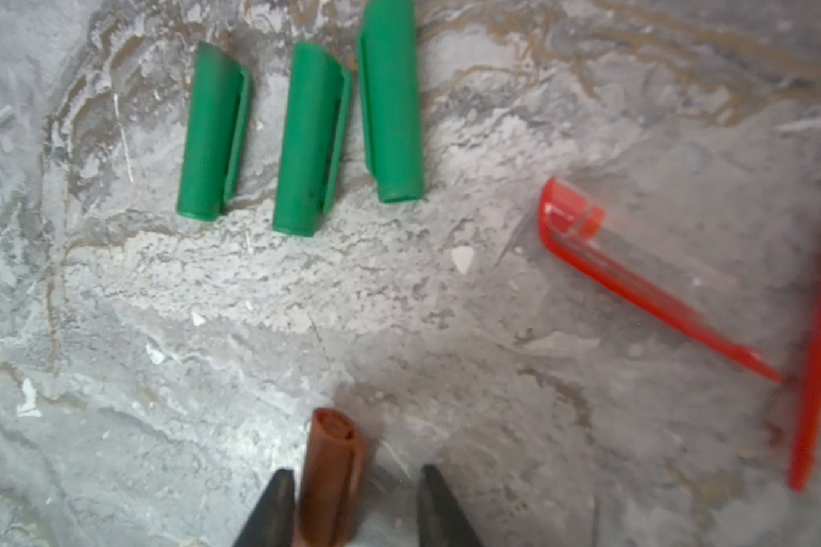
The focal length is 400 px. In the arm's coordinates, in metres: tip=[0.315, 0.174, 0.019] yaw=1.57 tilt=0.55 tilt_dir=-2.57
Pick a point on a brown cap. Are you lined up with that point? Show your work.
Brown cap: at (336, 445)
Where the gripper would land: (362, 489)
Offset right in the image ≈ -0.005 m
Offset up in the image ≈ 0.012 m
Image right, in the arm's axes = (cos(yaw), sin(yaw)) = (cos(1.57), sin(1.57)) = (0.001, 1.000)
Image up, in the arm's axes = (-sin(yaw), cos(yaw)) = (-1.000, 0.001)
Move = offset right × image right + offset up × image up = -0.005 × (0.001, 1.000) + 0.012 × (-1.000, 0.001) = (-0.012, -0.005) m
Goal = tip + move = (0.315, 0.174) + (-0.012, -0.005) = (0.303, 0.169) m
Distance to move = √((-0.012)² + (-0.005)²) = 0.013 m
Lined up (within 0.02 m)? 0.013 < 0.02, so yes
